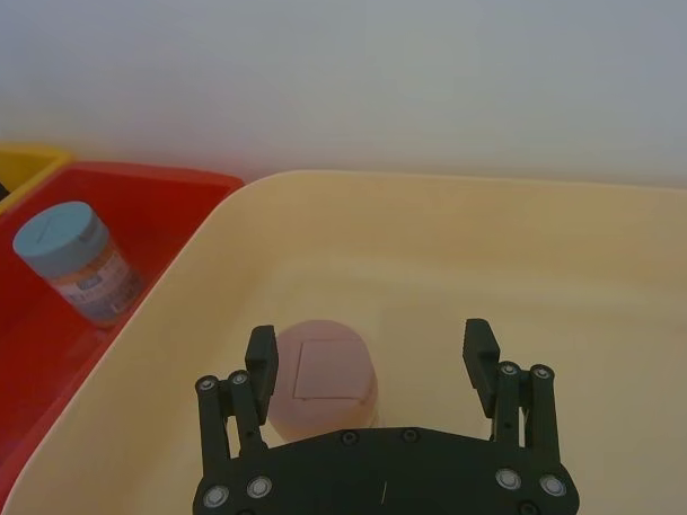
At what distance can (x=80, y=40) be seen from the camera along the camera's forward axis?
0.32 meters

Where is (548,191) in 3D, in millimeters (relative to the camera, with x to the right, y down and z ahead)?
(110, -36, 233)

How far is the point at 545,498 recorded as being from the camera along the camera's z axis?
0.324 feet

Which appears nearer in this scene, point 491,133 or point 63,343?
point 491,133

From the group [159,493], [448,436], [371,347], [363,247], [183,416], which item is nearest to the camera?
[448,436]

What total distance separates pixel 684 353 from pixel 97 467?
0.998 ft

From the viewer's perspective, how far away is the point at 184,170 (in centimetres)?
32.6

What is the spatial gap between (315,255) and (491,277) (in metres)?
0.12

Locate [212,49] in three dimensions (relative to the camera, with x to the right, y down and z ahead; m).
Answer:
(-0.086, -0.137, 0.290)

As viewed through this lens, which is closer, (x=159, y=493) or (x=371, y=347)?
(x=159, y=493)

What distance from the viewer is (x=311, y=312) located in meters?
0.30

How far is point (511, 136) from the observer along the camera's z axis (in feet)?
0.86

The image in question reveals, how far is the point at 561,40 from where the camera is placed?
0.708ft

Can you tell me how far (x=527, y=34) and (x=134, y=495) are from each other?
0.30m

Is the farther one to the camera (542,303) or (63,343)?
(63,343)

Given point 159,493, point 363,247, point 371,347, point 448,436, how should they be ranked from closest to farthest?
point 448,436
point 159,493
point 371,347
point 363,247

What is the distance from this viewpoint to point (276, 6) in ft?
0.83

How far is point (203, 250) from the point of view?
10.34 inches

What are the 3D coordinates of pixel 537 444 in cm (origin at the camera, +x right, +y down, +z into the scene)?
(5.3, 5.2, 12.1)

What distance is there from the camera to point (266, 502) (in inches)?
3.91

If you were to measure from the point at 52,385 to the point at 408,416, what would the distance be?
0.766ft

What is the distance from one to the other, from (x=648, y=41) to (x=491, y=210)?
0.353 ft

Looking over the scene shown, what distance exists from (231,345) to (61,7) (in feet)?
0.86
